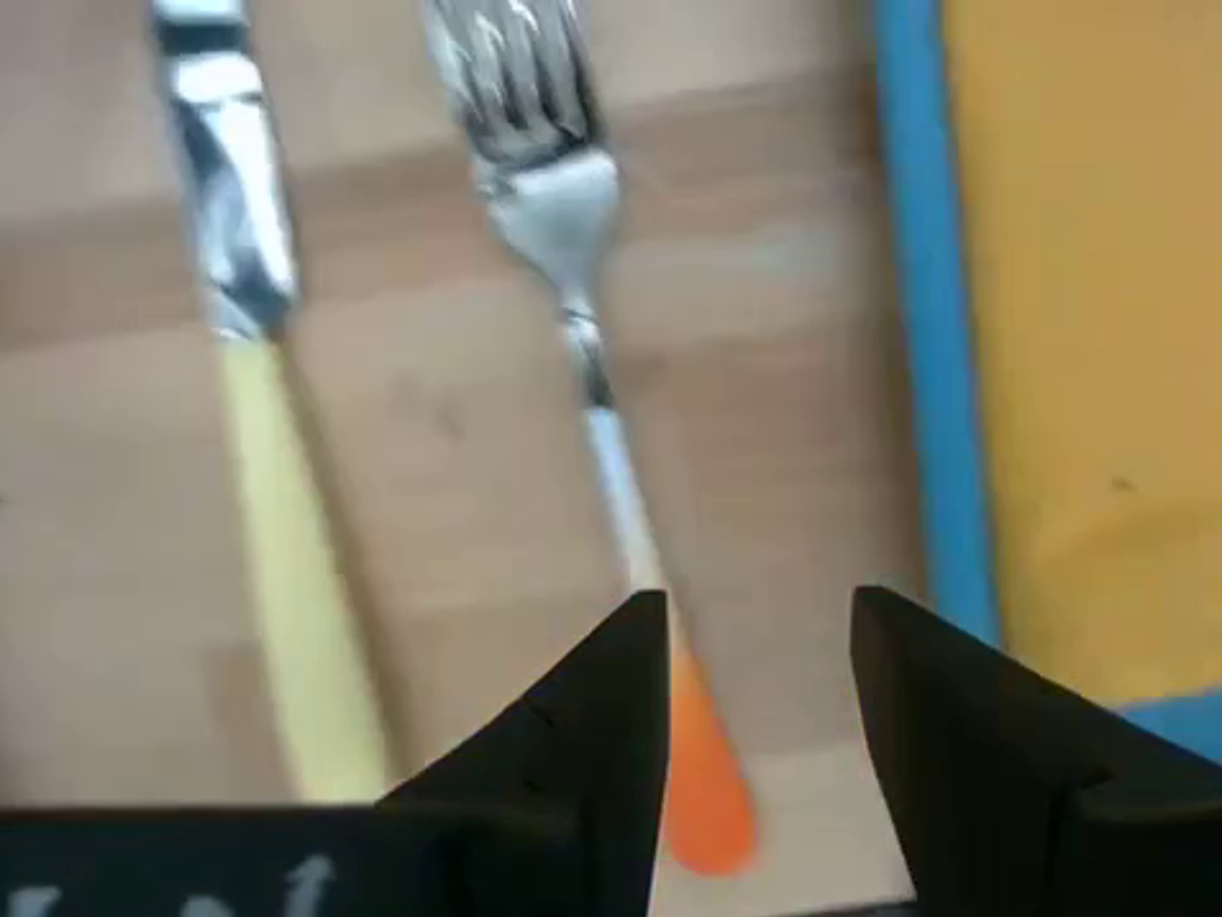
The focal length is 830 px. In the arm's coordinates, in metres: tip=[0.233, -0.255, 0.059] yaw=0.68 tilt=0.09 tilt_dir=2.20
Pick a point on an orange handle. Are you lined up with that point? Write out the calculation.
Orange handle: pixel (700, 769)
Going straight down, the gripper lands at: (726, 478)
Error right in the image ≈ -0.005 m
Error up in the image ≈ -0.068 m
Image right, in the arm's axes = (cos(yaw), sin(yaw)) = (cos(0.68), sin(0.68)) = (0.778, 0.629)
Image up, in the arm's axes = (-sin(yaw), cos(yaw)) = (-0.629, 0.778)
Move = error right × image right + error up × image up = -0.005 × (0.778, 0.629) + (-0.068) × (-0.629, 0.778) = (0.039, -0.056) m
New position = tip + move = (0.233, -0.255) + (0.039, -0.056) = (0.272, -0.311) m
Length of the move = √(0.039² + (-0.056)²) = 0.068 m
Lined up (within 0.02 m)? 0.068 ≥ 0.02, so no
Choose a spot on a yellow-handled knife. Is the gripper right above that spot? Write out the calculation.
Yellow-handled knife: pixel (275, 536)
Going straight down, the gripper lands at: (726, 478)
Error right in the image ≈ -0.095 m
Error up in the image ≈ -0.012 m
Image right, in the arm's axes = (cos(yaw), sin(yaw)) = (cos(0.68), sin(0.68)) = (0.778, 0.629)
Image up, in the arm's axes = (-sin(yaw), cos(yaw)) = (-0.629, 0.778)
Move = error right × image right + error up × image up = -0.095 × (0.778, 0.629) + (-0.012) × (-0.629, 0.778) = (-0.066, -0.069) m
New position = tip + move = (0.233, -0.255) + (-0.066, -0.069) = (0.167, -0.324) m
Length of the move = √((-0.066)² + (-0.069)²) = 0.095 m
Lined up (within 0.02 m)? 0.095 ≥ 0.02, so no
